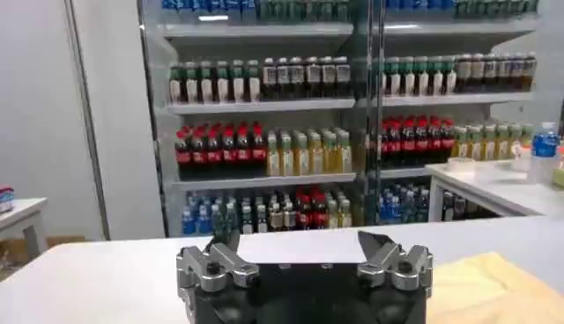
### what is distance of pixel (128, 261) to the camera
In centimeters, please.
The camera is 57.0 centimeters from pixel (128, 261).

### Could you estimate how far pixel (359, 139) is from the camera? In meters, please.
That's 1.388 meters.

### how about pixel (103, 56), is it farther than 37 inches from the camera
yes

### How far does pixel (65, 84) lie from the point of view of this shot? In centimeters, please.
Roughly 182.4 centimeters.

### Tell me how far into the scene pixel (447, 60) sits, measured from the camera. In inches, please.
Its depth is about 56.7 inches.

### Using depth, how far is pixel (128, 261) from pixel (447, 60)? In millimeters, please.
Around 1591 millimeters.

